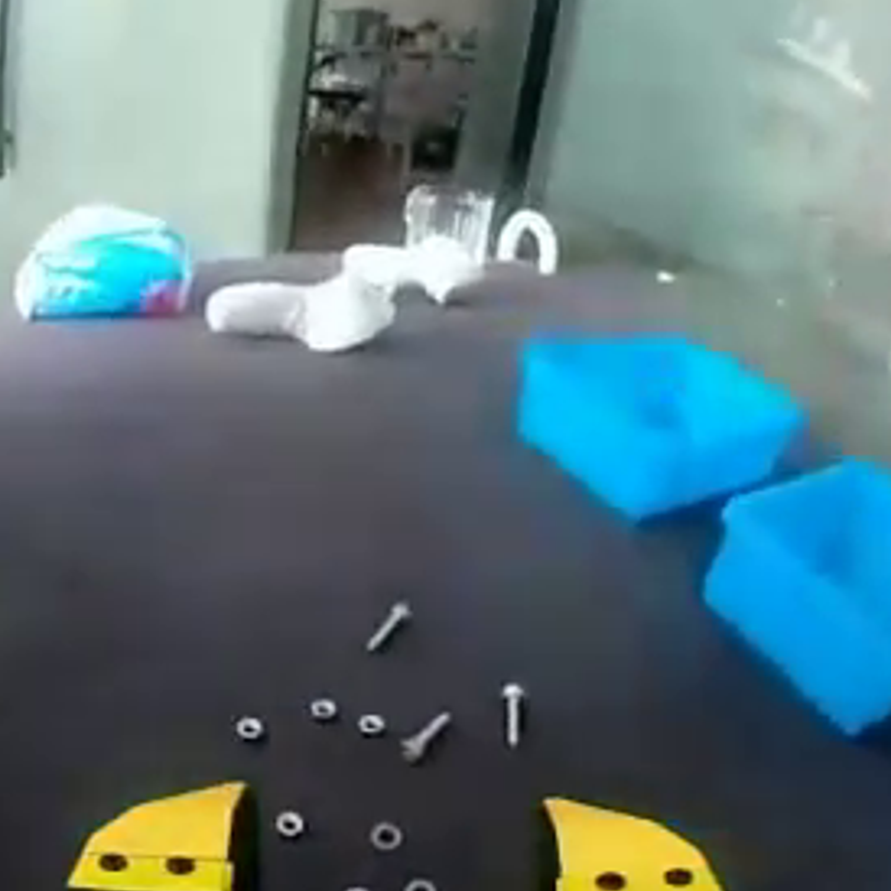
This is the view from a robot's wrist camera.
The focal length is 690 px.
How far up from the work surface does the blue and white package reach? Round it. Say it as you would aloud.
Seven centimetres
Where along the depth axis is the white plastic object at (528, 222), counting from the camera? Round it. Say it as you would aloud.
Seventy-eight centimetres
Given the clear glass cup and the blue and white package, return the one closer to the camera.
The blue and white package
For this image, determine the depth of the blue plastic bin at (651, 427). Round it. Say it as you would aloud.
Forty-six centimetres
